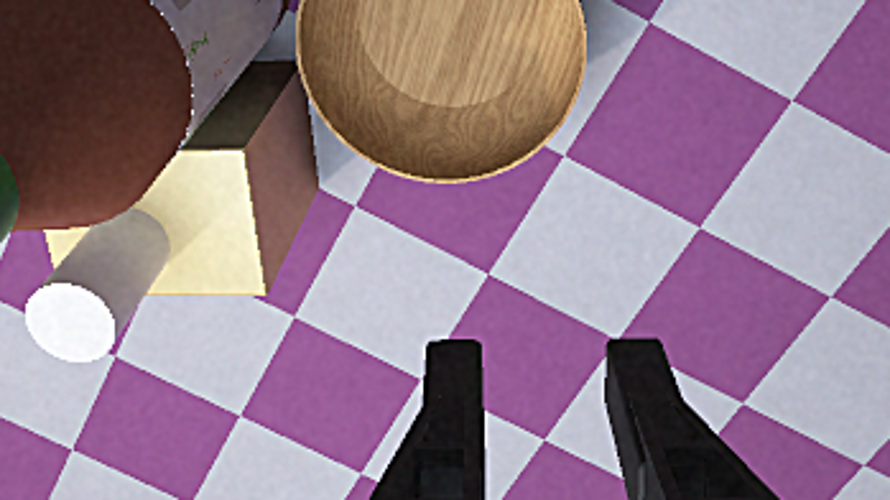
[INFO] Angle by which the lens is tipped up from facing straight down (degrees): 29
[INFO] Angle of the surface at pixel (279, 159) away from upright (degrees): 0
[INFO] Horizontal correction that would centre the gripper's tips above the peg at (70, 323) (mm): 135
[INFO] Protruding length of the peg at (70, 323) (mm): 43
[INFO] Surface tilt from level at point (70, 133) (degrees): 64
